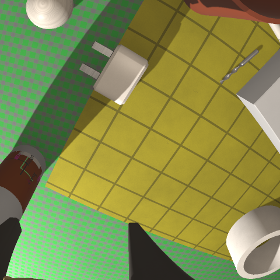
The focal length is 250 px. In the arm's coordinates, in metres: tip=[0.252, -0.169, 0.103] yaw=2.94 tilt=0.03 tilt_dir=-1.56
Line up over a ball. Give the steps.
Ball: at (49, 12)
Going straight down, the gripper lands at: (92, 144)
Gap right in the picture: about -0.026 m
Gap up in the picture: about 0.126 m
Picture right, in the arm's axes = (cos(yaw), sin(yaw)) = (cos(2.94), sin(2.94)) = (-0.980, 0.200)
Picture up, in the arm's axes = (-sin(yaw), cos(yaw)) = (-0.200, -0.980)
Move = gap right * picture right + gap up * picture up = -0.026 * (-0.980, 0.200) + 0.126 * (-0.200, -0.980) = (0.000, -0.129) m
New position = tip + move = (0.252, -0.169) + (0.000, -0.129) = (0.252, -0.298) m
Length of the move = sqrt(0.000^2 + (-0.129)^2) = 0.129 m
Already lined up (within 0.02 m)? 0.129 >= 0.02, so no
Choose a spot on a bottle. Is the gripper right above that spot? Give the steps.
Bottle: at (3, 194)
Going straight down, the gripper lands at: (92, 144)
Gap right in the picture: about -0.062 m
Gap up in the picture: about -0.005 m
Picture right, in the arm's axes = (cos(yaw), sin(yaw)) = (cos(2.94), sin(2.94)) = (-0.980, 0.200)
Picture up, in the arm's axes = (-sin(yaw), cos(yaw)) = (-0.200, -0.980)
Move = gap right * picture right + gap up * picture up = -0.062 * (-0.980, 0.200) + (-0.005) * (-0.200, -0.980) = (0.062, -0.008) m
New position = tip + move = (0.252, -0.169) + (0.062, -0.008) = (0.314, -0.177) m
Length of the move = sqrt(0.062^2 + (-0.008)^2) = 0.063 m
Lined up (within 0.02 m)? 0.063 >= 0.02, so no
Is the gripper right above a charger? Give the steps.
Charger: at (117, 72)
Going straight down, the gripper lands at: (92, 144)
Gap right in the picture: about 0.025 m
Gap up in the picture: about 0.076 m
Picture right, in the arm's axes = (cos(yaw), sin(yaw)) = (cos(2.94), sin(2.94)) = (-0.980, 0.200)
Picture up, in the arm's axes = (-sin(yaw), cos(yaw)) = (-0.200, -0.980)
Move = gap right * picture right + gap up * picture up = 0.025 * (-0.980, 0.200) + 0.076 * (-0.200, -0.980) = (-0.040, -0.069) m
New position = tip + move = (0.252, -0.169) + (-0.040, -0.069) = (0.212, -0.238) m
Length of the move = sqrt((-0.040)^2 + (-0.069)^2) = 0.080 m
Lined up (within 0.02 m)? 0.080 >= 0.02, so no
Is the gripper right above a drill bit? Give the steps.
Drill bit: at (240, 64)
Going straight down, the gripper lands at: (92, 144)
Gap right in the picture: about 0.144 m
Gap up in the picture: about 0.086 m
Picture right, in the arm's axes = (cos(yaw), sin(yaw)) = (cos(2.94), sin(2.94)) = (-0.980, 0.200)
Picture up, in the arm's axes = (-sin(yaw), cos(yaw)) = (-0.200, -0.980)
Move = gap right * picture right + gap up * picture up = 0.144 * (-0.980, 0.200) + 0.086 * (-0.200, -0.980) = (-0.158, -0.055) m
New position = tip + move = (0.252, -0.169) + (-0.158, -0.055) = (0.094, -0.224) m
Length of the move = sqrt((-0.158)^2 + (-0.055)^2) = 0.167 m
Lined up (within 0.02 m)? 0.167 >= 0.02, so no
